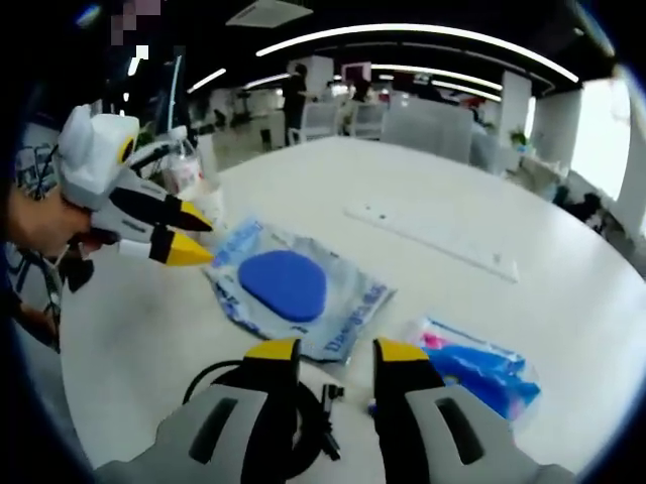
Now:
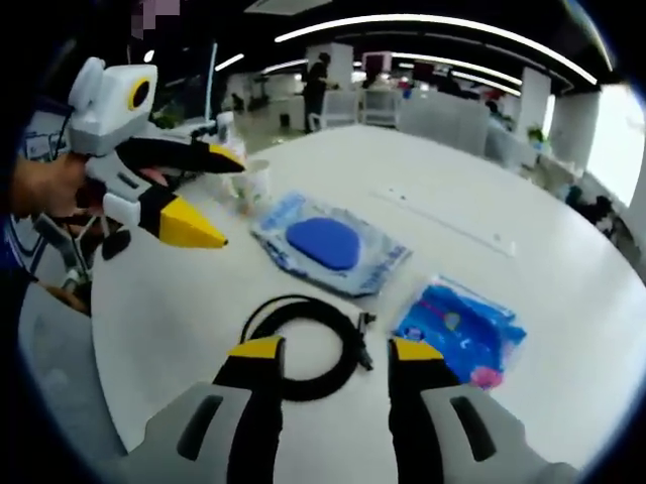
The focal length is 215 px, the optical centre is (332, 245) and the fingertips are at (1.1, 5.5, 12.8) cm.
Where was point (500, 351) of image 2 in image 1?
[507, 411]
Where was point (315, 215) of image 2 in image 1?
[274, 247]
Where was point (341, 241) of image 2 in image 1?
[303, 282]
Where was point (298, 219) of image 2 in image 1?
[253, 252]
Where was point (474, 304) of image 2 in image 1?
[476, 356]
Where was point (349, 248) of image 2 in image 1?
[312, 292]
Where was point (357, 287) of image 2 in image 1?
[321, 349]
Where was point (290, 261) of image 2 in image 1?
[240, 310]
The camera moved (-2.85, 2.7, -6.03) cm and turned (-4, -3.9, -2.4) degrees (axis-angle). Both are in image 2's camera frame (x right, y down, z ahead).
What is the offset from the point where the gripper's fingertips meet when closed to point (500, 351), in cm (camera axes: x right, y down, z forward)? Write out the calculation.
In image 1: (507, 411)
Lens distortion: too large to triangulate
Depth ≈ 14.7 cm
Right of the camera ≈ 17.0 cm
Down from the camera ≈ 10.8 cm
From the fingertips = (right, down, depth) − fingertips = (17.0, 10.8, 14.7) − (1.1, 5.5, 12.8) = (15.9, 5.3, 1.9) cm
If I closed now, would that point be between the fingertips? no
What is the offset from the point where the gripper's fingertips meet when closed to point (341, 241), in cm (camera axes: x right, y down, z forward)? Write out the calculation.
In image 1: (303, 282)
Lens distortion: small
With the camera's turn undone = (303, 282) rotated by (4, 3.9, 2.4) degrees = (317, 266)
Parallax in y = 266 − 241 = 25 px
Pixels from centre = 266 − 245 = 21 px
Depth = (focal length × move down − pixels from centre × move ahead) / parallax = (215 × 2.7 − 21 × (-6.03)) / 25 = (580.5 − (-126.63)) / 25 = 707.13 / 25 = 28.3 cm
Right of the camera = (x − centre x) × depth / focal length = (341 − 332) × 28.3 / 215 = 1.2 cm
Down from the camera = (y − centre y) × depth / focal length = (241 − 245) × 28.3 / 215 = -0.5 cm
From the fingertips = (right, down, depth) − fingertips = (1.2, -0.5, 28.3) − (1.1, 5.5, 12.8) = (0.1, -6.0, 15.5) cm
If I closed now, would that point be between the fingertips? no
